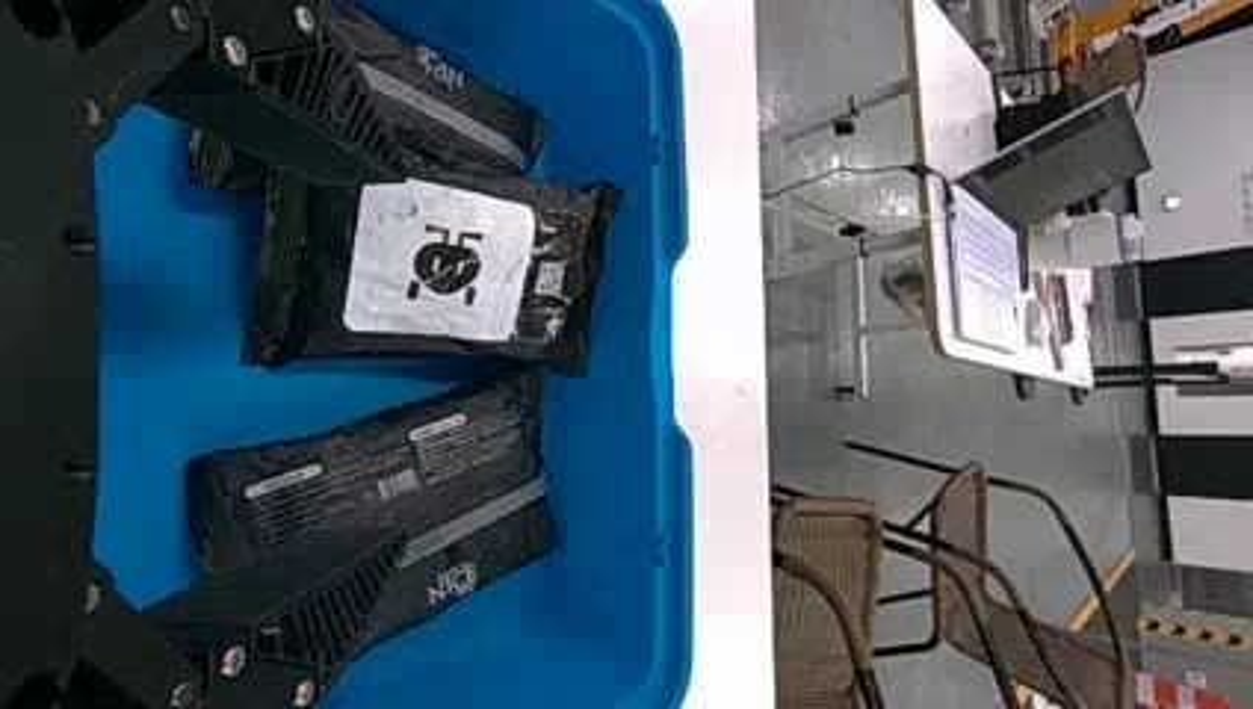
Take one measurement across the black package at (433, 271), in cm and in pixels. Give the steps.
True span: about 12.9 cm
Endpoints: (260, 267), (597, 276)
Span in the image = sqrt((597 - 260)^2 + (276 - 267)^2) = 337 px
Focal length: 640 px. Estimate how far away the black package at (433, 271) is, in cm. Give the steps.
Distance from the camera = focal length * true span / span in the image = 640 * 12.9 / 337 = 24.5 cm
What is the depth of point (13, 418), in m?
0.080
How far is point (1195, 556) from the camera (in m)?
7.108
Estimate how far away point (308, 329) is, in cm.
22.5
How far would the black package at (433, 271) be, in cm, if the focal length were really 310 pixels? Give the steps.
Distance from the camera = focal length * true span / span in the image = 310 * 12.9 / 337 = 11.9 cm
